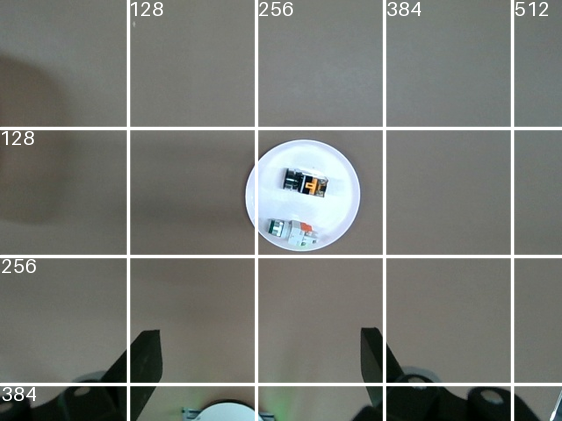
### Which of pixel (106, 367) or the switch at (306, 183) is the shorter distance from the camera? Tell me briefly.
That would be the switch at (306, 183).

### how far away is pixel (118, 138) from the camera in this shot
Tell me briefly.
It's roughly 53.5 cm from the lens.

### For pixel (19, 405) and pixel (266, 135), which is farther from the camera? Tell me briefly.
Pixel (266, 135) is the more distant one.

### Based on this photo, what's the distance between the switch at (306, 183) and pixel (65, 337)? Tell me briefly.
approx 53.9 cm

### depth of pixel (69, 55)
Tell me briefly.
Around 50.0 cm.

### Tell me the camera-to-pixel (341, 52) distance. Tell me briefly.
That's 50.4 cm.

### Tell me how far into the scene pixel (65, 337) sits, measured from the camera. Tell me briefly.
Pixel (65, 337) sits about 63.5 cm away.

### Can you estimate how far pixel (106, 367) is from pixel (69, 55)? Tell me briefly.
Somewhere around 56.0 cm.

